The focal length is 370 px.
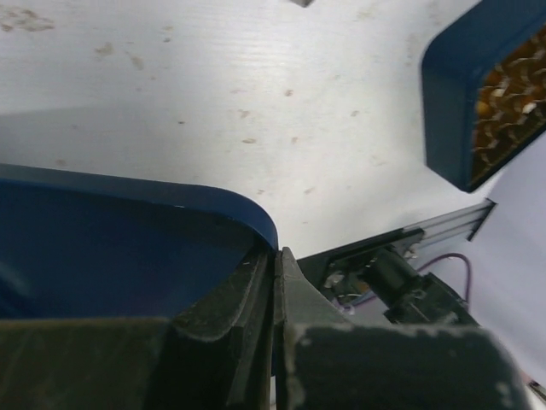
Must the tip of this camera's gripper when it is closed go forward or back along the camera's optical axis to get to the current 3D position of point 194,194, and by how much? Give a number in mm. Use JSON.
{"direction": "back", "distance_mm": 23}

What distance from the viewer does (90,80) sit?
0.638ft

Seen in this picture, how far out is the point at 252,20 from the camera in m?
0.220

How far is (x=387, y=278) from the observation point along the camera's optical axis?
1.556 feet

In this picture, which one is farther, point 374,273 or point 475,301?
point 475,301

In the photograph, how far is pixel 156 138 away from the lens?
234mm

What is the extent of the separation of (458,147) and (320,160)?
0.140m

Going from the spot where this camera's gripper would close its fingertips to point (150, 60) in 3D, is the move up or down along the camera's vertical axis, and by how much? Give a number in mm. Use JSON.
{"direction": "up", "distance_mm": 98}

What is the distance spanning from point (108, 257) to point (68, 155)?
0.085 metres

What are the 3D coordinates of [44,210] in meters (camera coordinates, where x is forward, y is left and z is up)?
(0.146, 0.089, -0.002)

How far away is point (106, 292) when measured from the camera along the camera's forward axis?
0.588 feet

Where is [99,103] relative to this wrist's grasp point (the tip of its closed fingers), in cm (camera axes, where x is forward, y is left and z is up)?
(5.4, 9.4, 7.4)

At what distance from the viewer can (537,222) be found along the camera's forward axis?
62.0 centimetres

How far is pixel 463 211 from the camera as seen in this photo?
0.616 meters

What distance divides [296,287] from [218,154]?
0.187 metres

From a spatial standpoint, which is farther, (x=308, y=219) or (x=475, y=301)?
(x=475, y=301)

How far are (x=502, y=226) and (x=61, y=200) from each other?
730 mm

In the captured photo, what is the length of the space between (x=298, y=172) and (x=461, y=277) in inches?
23.07

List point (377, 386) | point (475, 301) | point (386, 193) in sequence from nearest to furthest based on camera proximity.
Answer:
point (377, 386)
point (386, 193)
point (475, 301)

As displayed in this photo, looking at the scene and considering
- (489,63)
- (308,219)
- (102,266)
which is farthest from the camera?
(308,219)

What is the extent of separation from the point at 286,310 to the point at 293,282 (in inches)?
0.74

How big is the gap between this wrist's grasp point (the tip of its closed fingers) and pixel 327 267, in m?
0.323

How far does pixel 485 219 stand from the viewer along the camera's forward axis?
687 millimetres

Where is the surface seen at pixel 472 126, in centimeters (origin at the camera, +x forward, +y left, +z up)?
(32.1, -17.7, 6.9)

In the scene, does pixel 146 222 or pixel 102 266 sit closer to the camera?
pixel 146 222

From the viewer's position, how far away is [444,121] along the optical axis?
346 millimetres

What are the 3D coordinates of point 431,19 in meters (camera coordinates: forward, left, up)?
(0.296, -0.129, 0.151)
